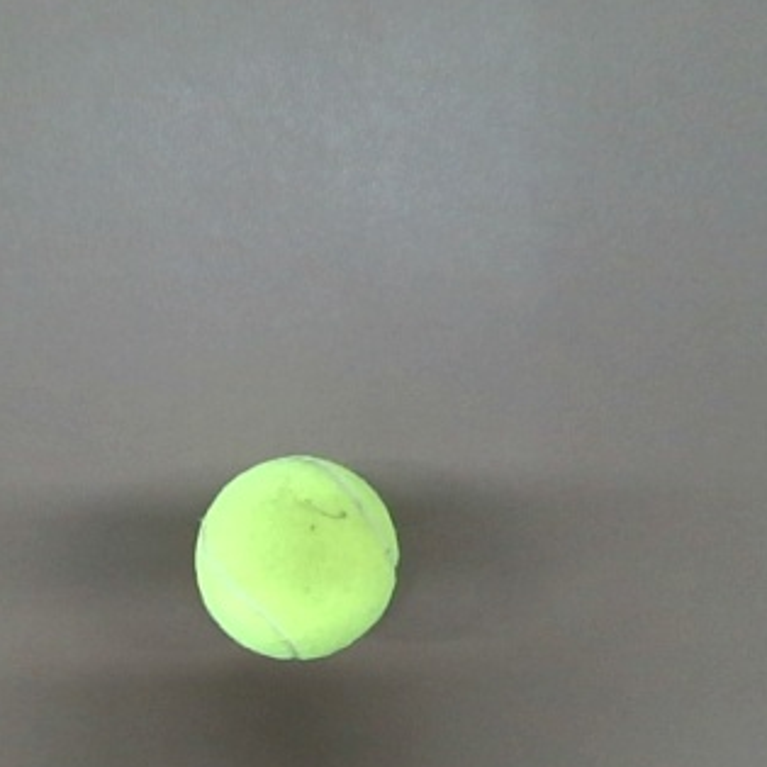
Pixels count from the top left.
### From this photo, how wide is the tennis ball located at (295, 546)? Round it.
7 cm wide.

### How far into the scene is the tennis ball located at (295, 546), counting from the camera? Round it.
I'd say 29 cm.

